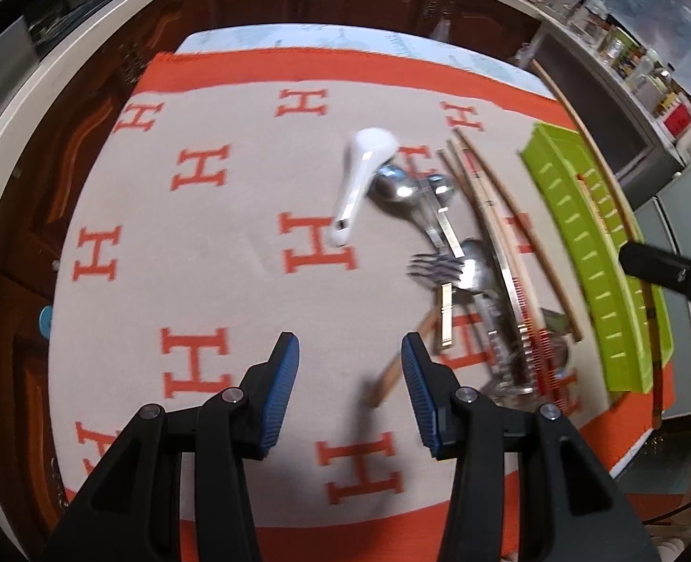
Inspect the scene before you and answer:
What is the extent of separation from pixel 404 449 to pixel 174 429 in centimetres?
13.6

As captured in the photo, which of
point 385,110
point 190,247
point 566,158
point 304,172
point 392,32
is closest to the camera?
point 190,247

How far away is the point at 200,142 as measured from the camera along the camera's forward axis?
0.21m

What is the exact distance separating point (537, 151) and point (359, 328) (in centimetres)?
26.4

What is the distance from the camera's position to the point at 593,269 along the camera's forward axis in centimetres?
20.3

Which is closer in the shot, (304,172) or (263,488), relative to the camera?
(263,488)

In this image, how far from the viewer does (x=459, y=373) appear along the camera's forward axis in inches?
6.94

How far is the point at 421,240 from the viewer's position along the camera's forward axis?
20.6 centimetres

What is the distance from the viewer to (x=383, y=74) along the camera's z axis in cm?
27.6

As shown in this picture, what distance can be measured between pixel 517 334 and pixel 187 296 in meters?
0.23

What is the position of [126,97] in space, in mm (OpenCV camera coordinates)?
(-374, -298, 311)

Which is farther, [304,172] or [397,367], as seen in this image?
[304,172]

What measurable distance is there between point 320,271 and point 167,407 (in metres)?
0.13

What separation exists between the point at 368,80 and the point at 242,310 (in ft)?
0.90

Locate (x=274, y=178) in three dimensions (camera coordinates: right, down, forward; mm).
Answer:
(-54, -76, 206)

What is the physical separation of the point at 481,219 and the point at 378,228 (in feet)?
0.30

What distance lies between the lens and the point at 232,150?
21.0cm

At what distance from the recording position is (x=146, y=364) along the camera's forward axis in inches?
5.85

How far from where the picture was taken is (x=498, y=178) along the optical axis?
243mm

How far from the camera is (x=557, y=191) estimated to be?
229 mm

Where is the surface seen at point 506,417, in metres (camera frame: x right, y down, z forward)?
(0.048, 0.042, 0.071)

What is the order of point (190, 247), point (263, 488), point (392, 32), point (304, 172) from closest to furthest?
point (263, 488)
point (190, 247)
point (304, 172)
point (392, 32)

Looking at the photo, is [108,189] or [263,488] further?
[108,189]
